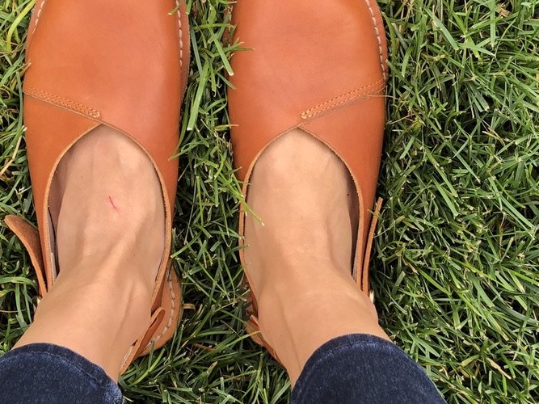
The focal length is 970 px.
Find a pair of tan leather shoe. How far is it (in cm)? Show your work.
Pixel: (149, 65)
Opposite edges: (26, 104), (384, 51)
Size in pixels = sqrt((384 - 26)^2 + (104 - 51)^2) = 362 px
Physical size: about 21.9 cm
Depth = focal length * physical size / size in pixels = 970 * 21.9 / 362 = 58.7 cm
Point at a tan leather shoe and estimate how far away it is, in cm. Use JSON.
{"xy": [108, 84], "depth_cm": 58.9}
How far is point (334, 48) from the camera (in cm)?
59.1
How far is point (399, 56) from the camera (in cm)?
58.5
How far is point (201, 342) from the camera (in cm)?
59.4
